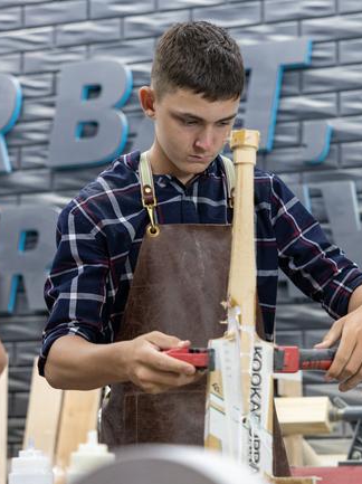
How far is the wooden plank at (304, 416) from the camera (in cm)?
299.4
